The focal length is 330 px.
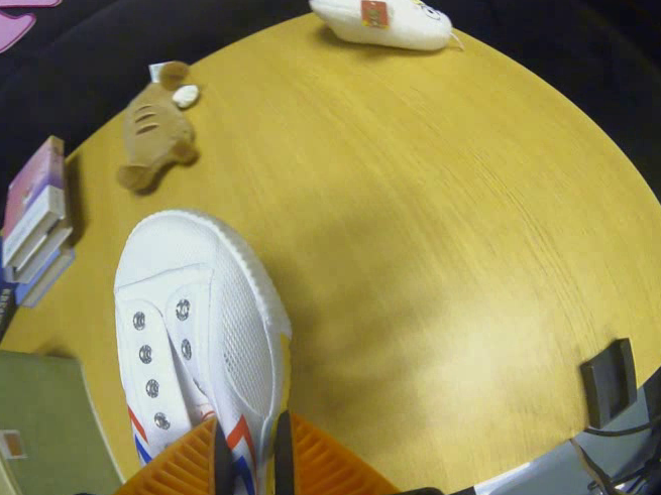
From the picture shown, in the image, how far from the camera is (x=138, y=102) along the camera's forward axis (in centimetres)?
41.9

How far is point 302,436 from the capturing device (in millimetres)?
109

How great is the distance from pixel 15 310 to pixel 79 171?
1.196ft

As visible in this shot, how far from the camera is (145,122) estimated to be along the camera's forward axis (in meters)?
0.388

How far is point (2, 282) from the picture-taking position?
37.3 centimetres

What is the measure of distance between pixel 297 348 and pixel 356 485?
221 mm

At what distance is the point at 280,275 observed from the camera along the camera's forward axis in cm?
32.0

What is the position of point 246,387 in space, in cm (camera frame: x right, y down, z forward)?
(-3.1, 6.2, 11.4)

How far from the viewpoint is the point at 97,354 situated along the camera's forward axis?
1.143ft

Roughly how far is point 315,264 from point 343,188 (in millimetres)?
95

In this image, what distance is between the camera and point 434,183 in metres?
0.311

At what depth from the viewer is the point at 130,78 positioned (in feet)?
1.660

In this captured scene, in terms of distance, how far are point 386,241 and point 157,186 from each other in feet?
1.069

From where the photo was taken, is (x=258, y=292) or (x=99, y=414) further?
(x=99, y=414)

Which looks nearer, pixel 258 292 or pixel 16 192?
pixel 258 292

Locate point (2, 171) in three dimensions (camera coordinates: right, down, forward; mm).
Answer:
(-749, -257, 478)

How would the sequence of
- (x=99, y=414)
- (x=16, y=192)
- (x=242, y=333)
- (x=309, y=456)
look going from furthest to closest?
1. (x=16, y=192)
2. (x=99, y=414)
3. (x=242, y=333)
4. (x=309, y=456)

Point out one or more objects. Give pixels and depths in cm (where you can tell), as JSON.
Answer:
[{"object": "white shoe", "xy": [197, 317], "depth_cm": 12.2}, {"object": "white plush toy", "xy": [384, 17]}, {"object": "pale green storage box", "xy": [26, 428], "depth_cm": 18.8}, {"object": "brown plush toy", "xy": [154, 130], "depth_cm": 38.1}, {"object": "desk", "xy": [431, 245], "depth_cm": 29.2}]
